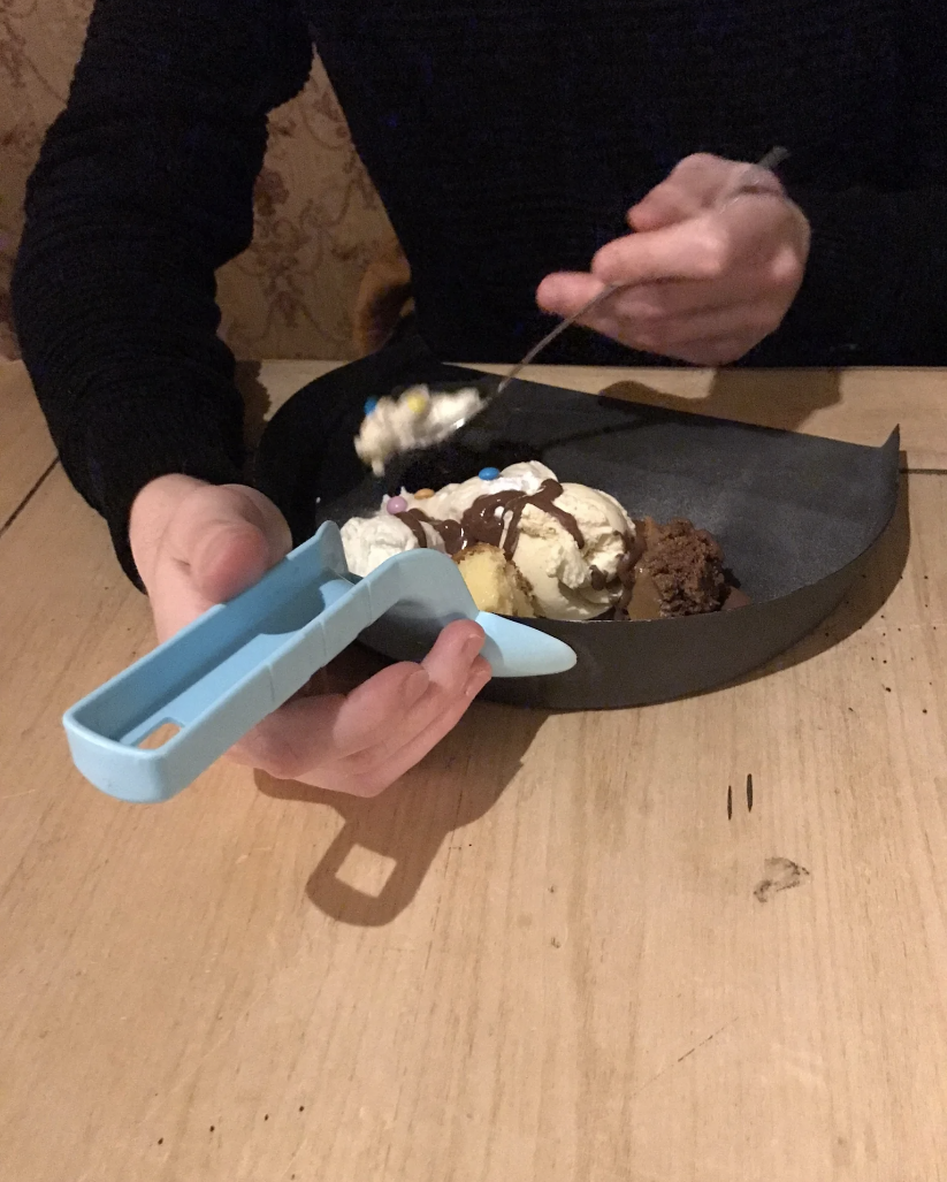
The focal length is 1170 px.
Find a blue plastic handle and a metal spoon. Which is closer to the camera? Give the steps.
Blue plastic handle: pixel (275, 661), depth ≈ 27.4 cm
Metal spoon: pixel (600, 297), depth ≈ 43.1 cm
Depths: 27.4 < 43.1
Answer: blue plastic handle
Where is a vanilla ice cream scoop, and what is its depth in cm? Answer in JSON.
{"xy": [572, 553], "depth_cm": 39.7}
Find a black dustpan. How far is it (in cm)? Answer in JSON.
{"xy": [649, 473], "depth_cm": 44.9}
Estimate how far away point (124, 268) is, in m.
0.455
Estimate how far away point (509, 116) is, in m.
0.519
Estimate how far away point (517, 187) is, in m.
0.539
